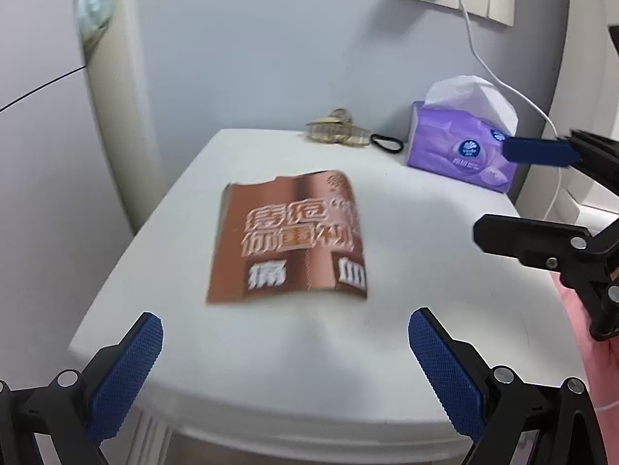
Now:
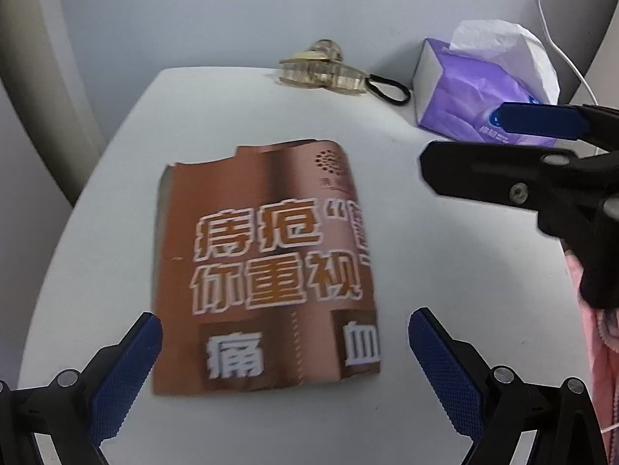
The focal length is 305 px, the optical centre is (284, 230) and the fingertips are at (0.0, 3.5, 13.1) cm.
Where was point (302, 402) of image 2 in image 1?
[310, 303]
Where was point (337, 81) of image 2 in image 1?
[348, 139]
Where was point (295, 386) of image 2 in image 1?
[305, 290]
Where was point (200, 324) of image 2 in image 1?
[246, 260]
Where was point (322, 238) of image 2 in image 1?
[327, 217]
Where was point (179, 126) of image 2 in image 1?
[235, 164]
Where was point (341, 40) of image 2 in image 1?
[350, 108]
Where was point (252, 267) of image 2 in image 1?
[282, 231]
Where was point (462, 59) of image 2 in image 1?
[437, 111]
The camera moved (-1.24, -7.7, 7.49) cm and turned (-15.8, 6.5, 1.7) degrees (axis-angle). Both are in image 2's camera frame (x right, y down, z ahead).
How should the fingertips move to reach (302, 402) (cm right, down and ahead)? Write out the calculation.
Same point in image 1: (310, 303)
Lens distortion: too large to triangulate
Depth ≈ 11.8 cm
Right of the camera ≈ 0.8 cm
Down from the camera ≈ 7.5 cm
From the fingertips = (right, down, depth) - fingertips = (0.8, 7.5, 11.8) - (0.0, 3.5, 13.1) = (0.8, 4.0, -1.3) cm
If I closed now, would that point be between the fingertips? no
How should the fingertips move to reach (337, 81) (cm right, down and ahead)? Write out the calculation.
Same point in image 1: (348, 139)
Lens distortion: too large to triangulate
Depth ≈ 24.3 cm
Right of the camera ≈ 4.6 cm
Down from the camera ≈ -13.0 cm
From the fingertips = (right, down, depth) - fingertips = (4.6, -13.0, 24.3) - (0.0, 3.5, 13.1) = (4.6, -16.5, 11.2) cm
If I closed now, would that point be between the fingertips? no
